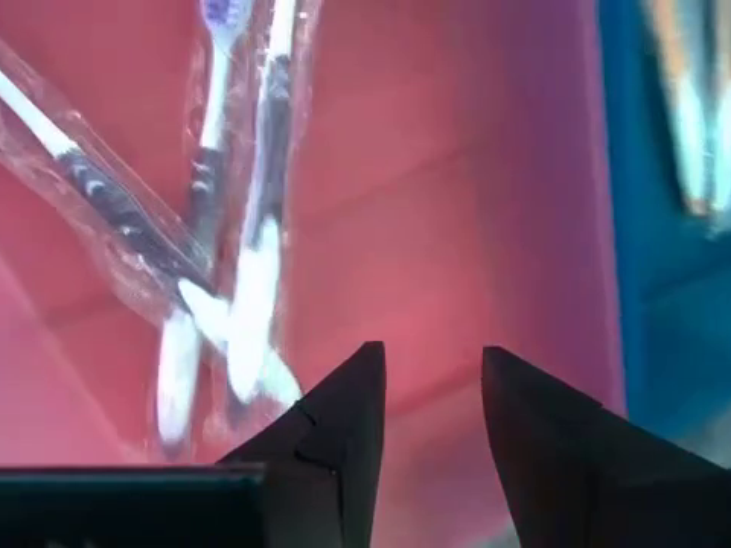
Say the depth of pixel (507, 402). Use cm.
8.6 cm

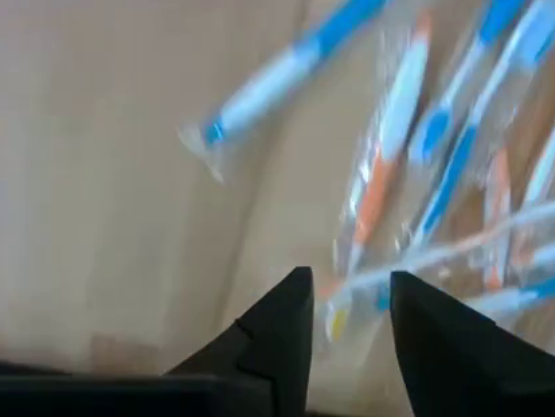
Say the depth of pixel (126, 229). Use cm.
23.8 cm

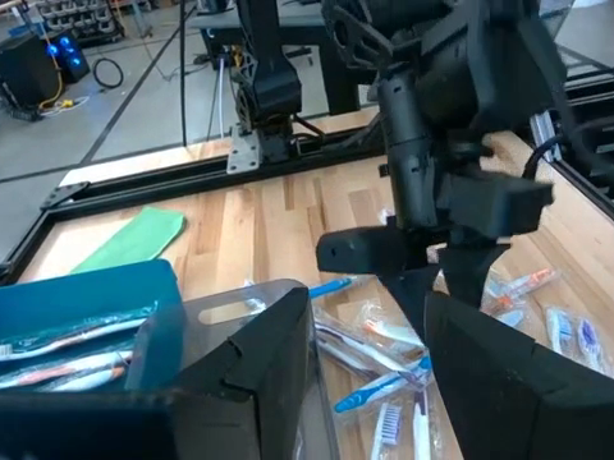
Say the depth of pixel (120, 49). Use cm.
501.4 cm

